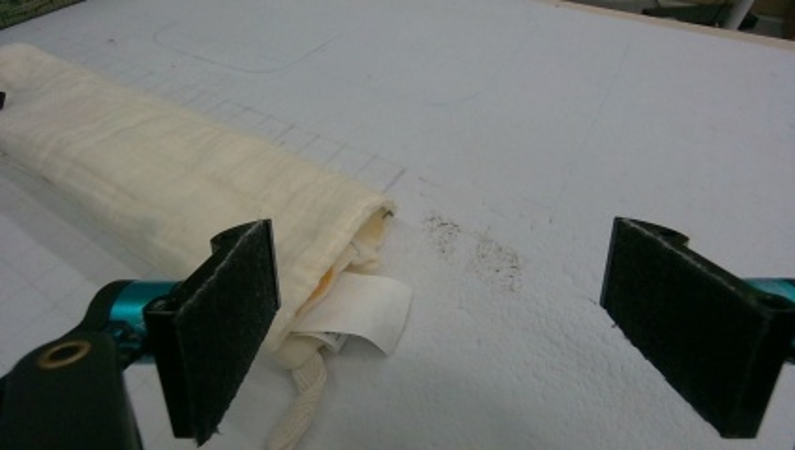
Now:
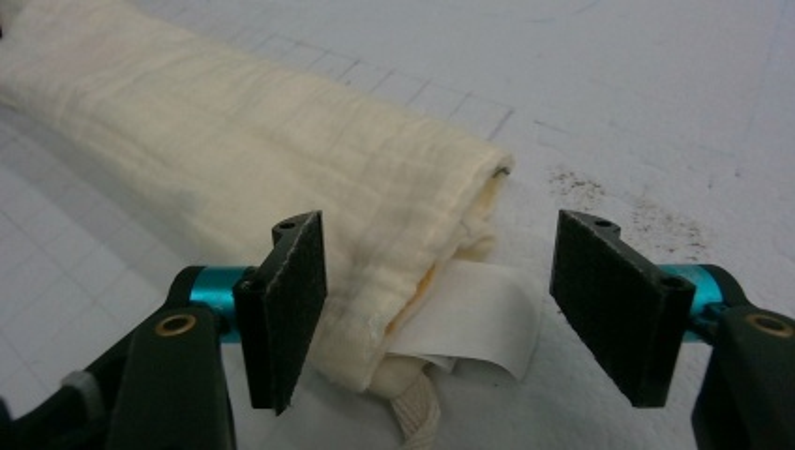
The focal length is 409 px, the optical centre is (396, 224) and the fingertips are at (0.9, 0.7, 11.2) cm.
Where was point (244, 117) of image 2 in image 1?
[200, 166]
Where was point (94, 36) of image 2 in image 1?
[77, 98]
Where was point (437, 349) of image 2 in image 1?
[330, 328]
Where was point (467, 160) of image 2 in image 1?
[360, 200]
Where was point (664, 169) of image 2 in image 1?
[503, 216]
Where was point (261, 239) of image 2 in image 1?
[202, 247]
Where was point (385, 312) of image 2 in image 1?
[296, 299]
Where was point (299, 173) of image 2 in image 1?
[237, 205]
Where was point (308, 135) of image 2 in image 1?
[247, 180]
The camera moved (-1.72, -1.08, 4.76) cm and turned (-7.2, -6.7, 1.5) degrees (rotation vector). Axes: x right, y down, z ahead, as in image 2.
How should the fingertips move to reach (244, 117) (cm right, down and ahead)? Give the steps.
Same point in image 1: (200, 166)
Lens distortion: small
With the camera's turn undone = (200, 166) rotated by (7.2, 6.7, -1.5) degrees = (250, 121)
Disparity in x = 250 - 244 = 6 px, too small to triangulate
Estimated depth: about 13.6 cm
Right of the camera = (x - centre x) * depth / focal length = (244 - 396) * 13.6 / 409 = -5.1 cm
Down from the camera = (y - centre y) * depth / focal length = (117 - 224) * 13.6 / 409 = -3.6 cm
From the fingertips = (right, down, depth) - fingertips = (-5.1, -3.6, 13.6) - (0.9, 0.7, 11.2) = (-6.0, -4.3, 2.4) cm
Would the fingertips close on that exact spot? no
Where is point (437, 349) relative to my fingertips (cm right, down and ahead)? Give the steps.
Same point in image 1: (330, 328)
Lens distortion: small
With the camera's turn undone = (330, 328) rotated by (7.2, 6.7, -1.5) degrees = (381, 275)
Disparity in y = 275 - 349 = -74 px
Pixels from centre = 275 - 224 = 51 px
Depth = (focal length * move down - pixels from centre * move ahead) / disparity = (409 * (-1.08) - 51 * 4.76) / (-74) = (-441.72 - 242.76) / (-74) = -684.48 / (-74) = 9.2 cm
Right of the camera = (x - centre x) * depth / focal length = (437 - 396) * 9.2 / 409 = 0.9 cm
Down from the camera = (y - centre y) * depth / focal length = (349 - 224) * 9.2 / 409 = 2.8 cm
From the fingertips = (right, down, depth) - fingertips = (0.9, 2.8, 9.2) - (0.9, 0.7, 11.2) = (0.0, 2.1, -2.0) cm
Would the fingertips close on that exact spot? maybe
